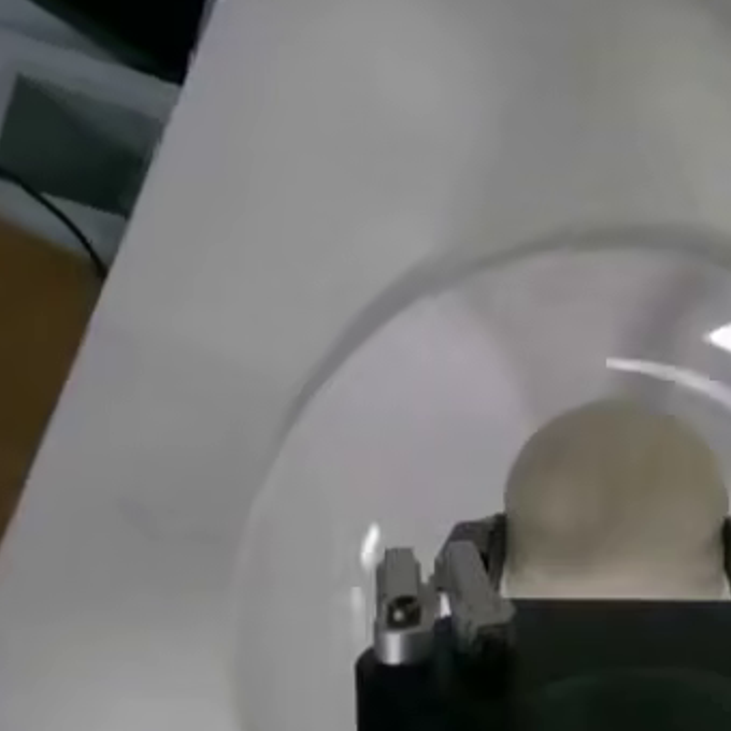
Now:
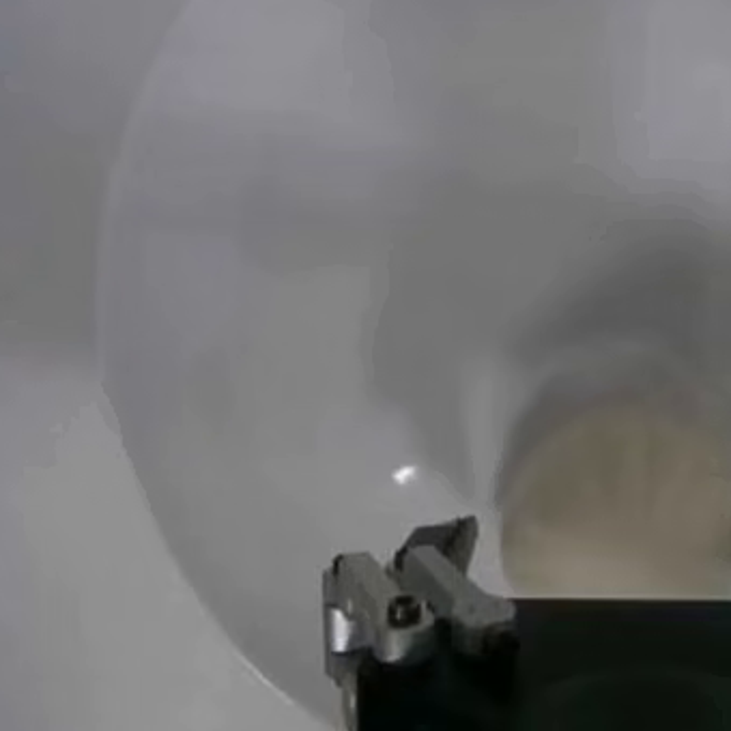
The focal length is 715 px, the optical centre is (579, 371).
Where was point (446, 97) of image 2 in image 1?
[505, 435]
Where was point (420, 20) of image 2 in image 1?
[495, 380]
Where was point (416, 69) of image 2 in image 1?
[486, 414]
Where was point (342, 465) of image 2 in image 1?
hidden
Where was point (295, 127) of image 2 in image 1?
[392, 448]
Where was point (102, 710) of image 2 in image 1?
out of view
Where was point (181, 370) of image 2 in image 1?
[279, 625]
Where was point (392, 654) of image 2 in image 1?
on the gripper
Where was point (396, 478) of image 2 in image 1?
hidden
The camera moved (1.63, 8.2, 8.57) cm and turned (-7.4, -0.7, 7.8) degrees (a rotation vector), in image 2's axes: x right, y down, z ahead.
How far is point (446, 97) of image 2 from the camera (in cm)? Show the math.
In image 1: (505, 435)
Lens distortion: small
Corrected for the turn = (505, 435) rotated by (7.4, 0.7, -7.8) degrees = (517, 352)
Shift in y = 352 - 97 = 255 px
Pixels from centre = 352 - 371 = -19 px
Depth = (focal length * move down - pixels from centre * move ahead) / shift = (715 * 8.2 - (-19) * 8.57) / 255 = (5863 - (-162.83)) / 255 = 6025.83 / 255 = 23.6 cm
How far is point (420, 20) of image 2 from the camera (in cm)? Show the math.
In image 1: (495, 380)
Lens distortion: small
Corrected for the turn = (495, 380) rotated by (7.4, 0.7, -7.8) degrees = (499, 298)
Shift in y = 298 - 20 = 278 px
Pixels from centre = 298 - 371 = -73 px
Depth = (focal length * move down - pixels from centre * move ahead) / shift = (715 * 8.2 - (-73) * 8.57) / 278 = (5863 - (-625.61)) / 278 = 6488.61 / 278 = 23.3 cm
